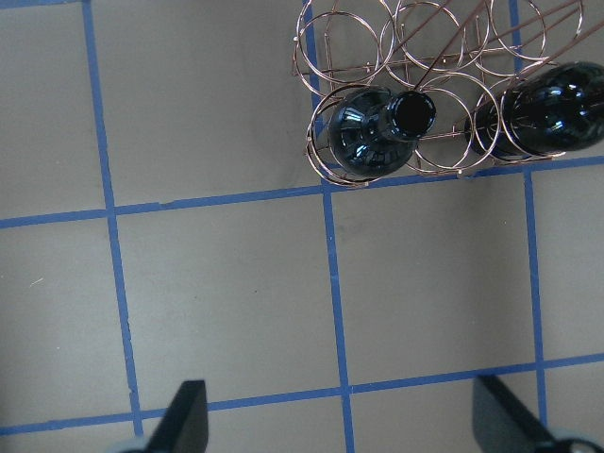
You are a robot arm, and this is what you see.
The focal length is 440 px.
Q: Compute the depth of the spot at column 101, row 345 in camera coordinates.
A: 50.0 cm or so.
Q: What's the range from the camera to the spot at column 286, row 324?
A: About 50.9 cm.
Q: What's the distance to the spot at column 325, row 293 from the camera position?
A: Its depth is about 50.9 cm.
